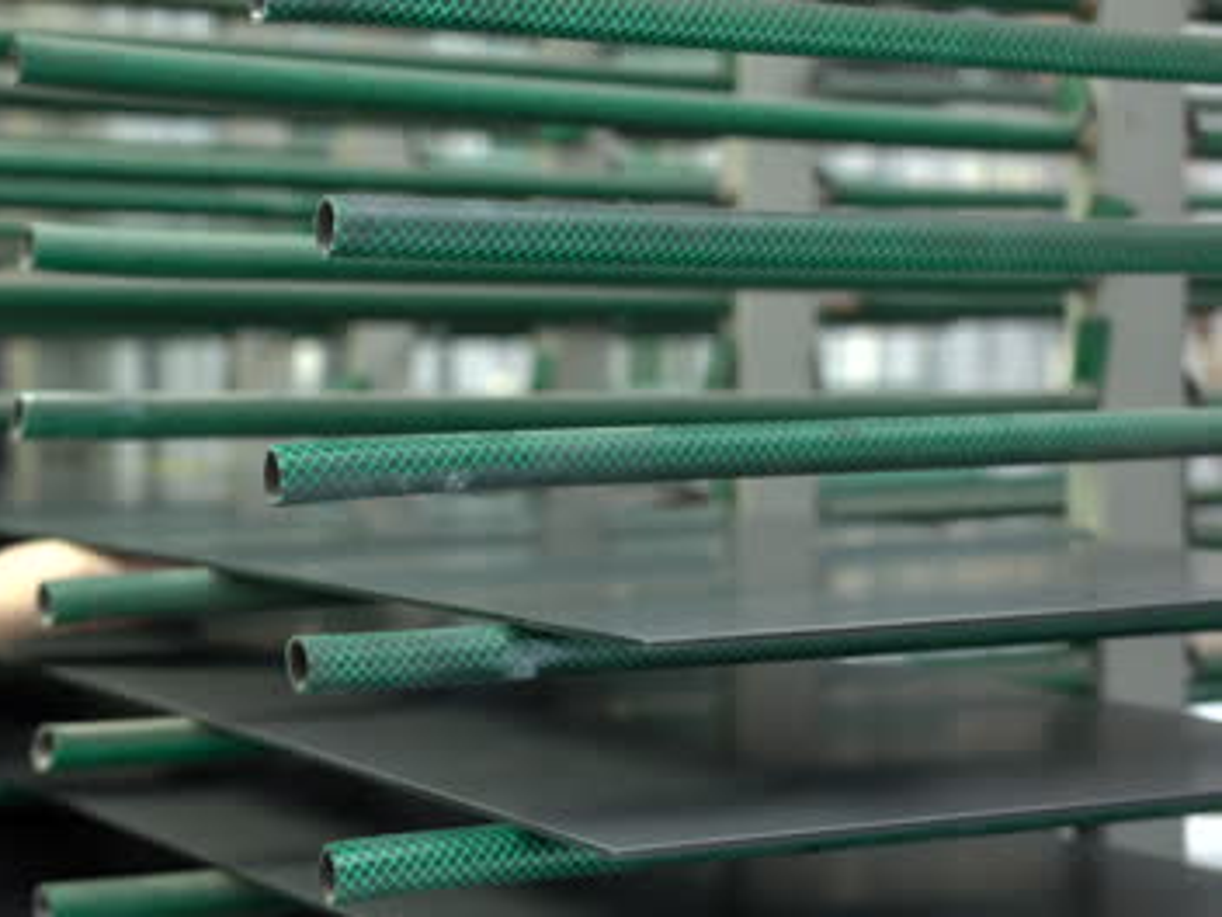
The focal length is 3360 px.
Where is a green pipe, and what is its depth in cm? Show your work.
Location: (456, 415)
Endpoints: (19, 425), (1091, 404)
Size in the image = √((1091 − 19)² + (425 − 404)²) = 1072 px
Real size ≈ 60.0 cm
Distance from the camera = focal length × real size / size in the image = 3360 × 60.0 / 1072 = 188.1 cm
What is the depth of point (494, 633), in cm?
153.3
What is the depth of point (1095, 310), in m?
1.995
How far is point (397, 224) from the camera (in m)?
1.482
